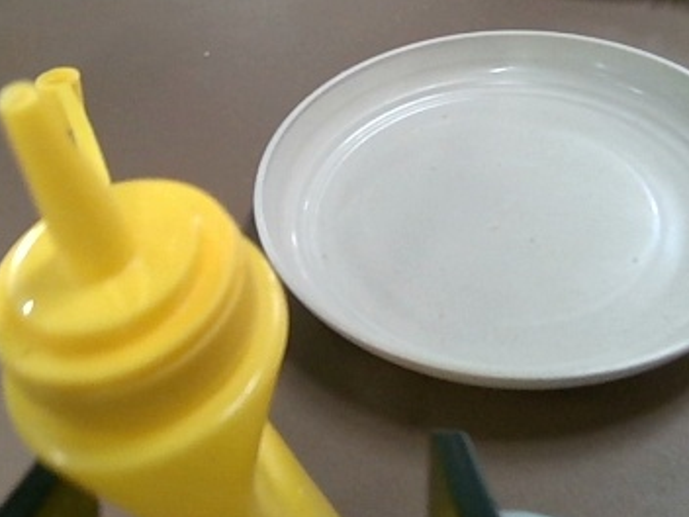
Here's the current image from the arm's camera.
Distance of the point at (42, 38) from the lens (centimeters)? 46.8 cm.
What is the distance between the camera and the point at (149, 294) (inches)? 3.9 in.
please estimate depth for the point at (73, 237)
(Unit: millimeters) 99 mm.
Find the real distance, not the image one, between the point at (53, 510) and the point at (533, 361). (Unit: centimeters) 16.3 cm.
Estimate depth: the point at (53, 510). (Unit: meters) 0.132 m.
